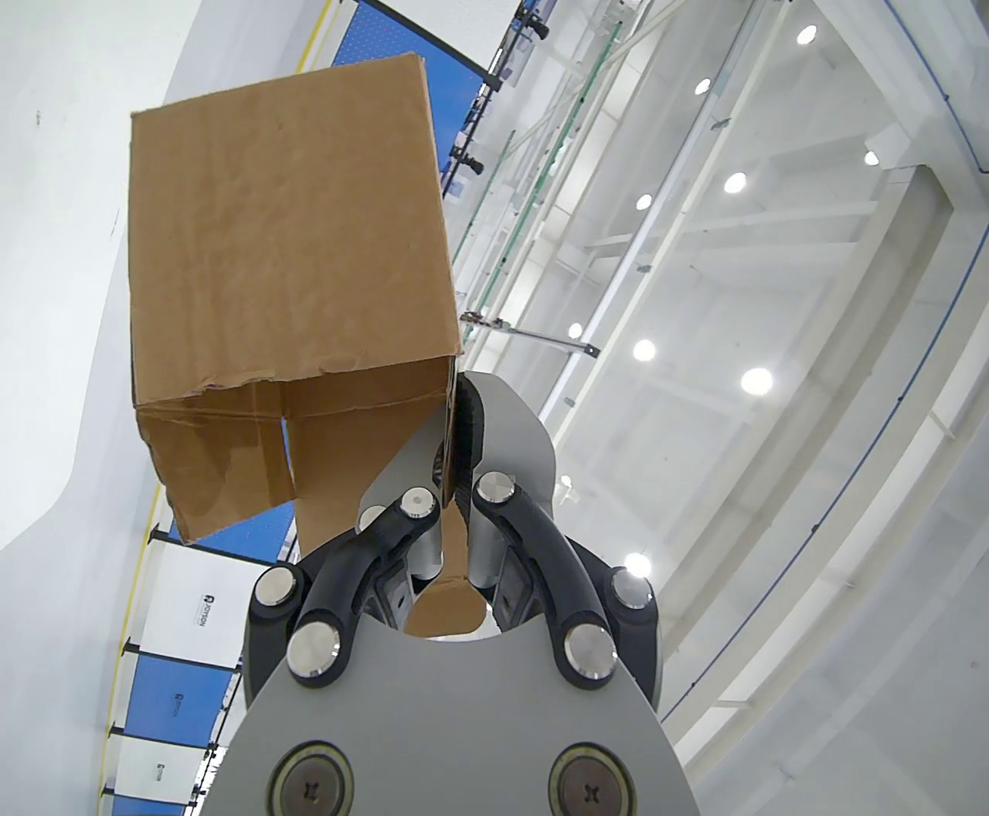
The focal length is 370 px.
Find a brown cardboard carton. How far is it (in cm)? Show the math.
Location: (293, 290)
Endpoints: (132, 333), (452, 292)
Apparent size = √((452 - 132)² + (333 - 292)²) = 323 px
Physical size ≈ 7.7 cm
Distance from the camera = focal length · physical size / apparent size = 370 · 7.7 / 323 = 8.8 cm
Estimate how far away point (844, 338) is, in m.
2.878
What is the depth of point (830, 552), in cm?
255.3
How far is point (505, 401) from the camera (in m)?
0.102
